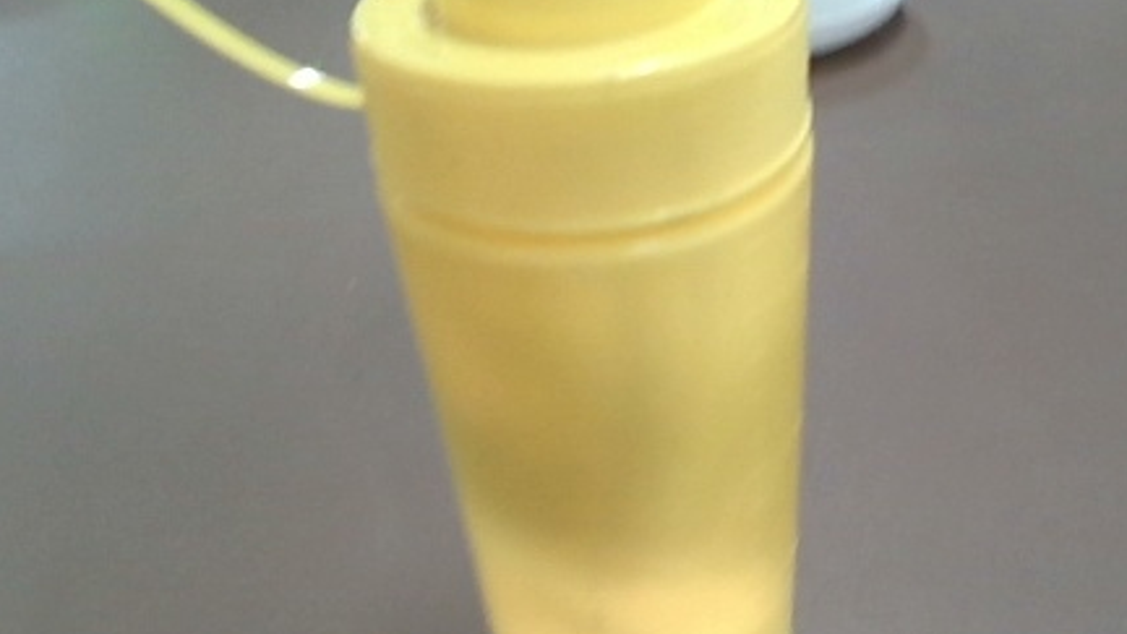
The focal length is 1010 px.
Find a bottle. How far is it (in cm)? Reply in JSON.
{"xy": [588, 103], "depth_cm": 11.2}
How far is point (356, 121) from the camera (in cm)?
47.9
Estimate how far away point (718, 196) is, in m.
0.12
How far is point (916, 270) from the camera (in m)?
0.36
